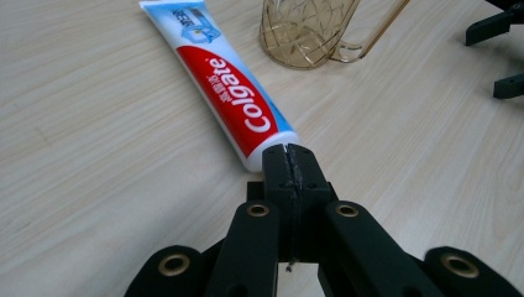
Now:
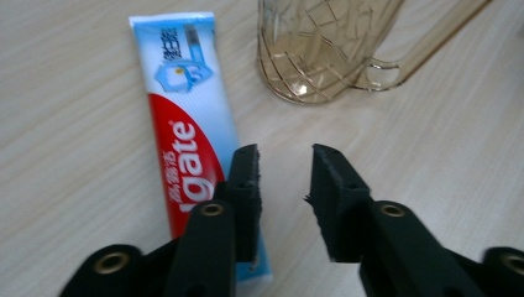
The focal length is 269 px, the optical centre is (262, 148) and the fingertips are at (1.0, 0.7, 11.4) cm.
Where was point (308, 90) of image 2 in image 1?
[297, 56]
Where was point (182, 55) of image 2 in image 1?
[195, 23]
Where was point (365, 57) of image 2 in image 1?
[338, 30]
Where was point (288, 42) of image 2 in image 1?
[285, 16]
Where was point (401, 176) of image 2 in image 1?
[362, 118]
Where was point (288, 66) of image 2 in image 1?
[284, 34]
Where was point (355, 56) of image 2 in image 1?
[331, 28]
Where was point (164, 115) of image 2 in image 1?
[199, 57]
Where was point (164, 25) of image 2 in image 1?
[169, 7]
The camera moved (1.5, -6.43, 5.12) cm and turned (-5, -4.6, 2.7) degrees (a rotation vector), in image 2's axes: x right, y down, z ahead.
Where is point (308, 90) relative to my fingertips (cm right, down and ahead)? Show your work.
Same point in image 1: (297, 56)
Lens distortion: small
Corrected for the turn = (297, 56) rotated by (5, 4.6, -2.7) degrees = (316, 25)
Parallax in y = 25 - 90 = -65 px
Pixels from centre = 25 - 148 = -123 px
Depth = (focal length * move down - pixels from centre * move ahead) / parallax = (269 * (-6.43) - (-123) * 5.12) / (-65) = (-1729.67 - (-629.76)) / (-65) = -1099.91 / (-65) = 16.9 cm
Right of the camera = (x - centre x) * depth / focal length = (308 - 262) * 16.9 / 269 = 2.9 cm
Down from the camera = (y - centre y) * depth / focal length = (90 - 148) * 16.9 / 269 = -3.6 cm
From the fingertips = (right, down, depth) - fingertips = (2.9, -3.6, 16.9) - (1.0, 0.7, 11.4) = (1.9, -4.3, 5.5) cm
If I closed now, would that point be between the fingertips? no
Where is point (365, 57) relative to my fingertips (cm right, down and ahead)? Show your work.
Same point in image 1: (338, 30)
Lens distortion: small
Corrected for the turn = (338, 30) rotated by (5, 4.6, -2.7) degrees = (359, -7)
Parallax in y = -7 - 57 = -64 px
Pixels from centre = -7 - 148 = -155 px
Depth = (focal length * move down - pixels from centre * move ahead) / parallax = (269 * (-6.43) - (-155) * 5.12) / (-64) = (-1729.67 - (-793.6)) / (-64) = -936.07 / (-64) = 14.6 cm
Right of the camera = (x - centre x) * depth / focal length = (365 - 262) * 14.6 / 269 = 5.6 cm
Down from the camera = (y - centre y) * depth / focal length = (57 - 148) * 14.6 / 269 = -4.9 cm
From the fingertips = (right, down, depth) - fingertips = (5.6, -4.9, 14.6) - (1.0, 0.7, 11.4) = (4.6, -5.6, 3.2) cm
If I closed now, would that point be between the fingertips? no
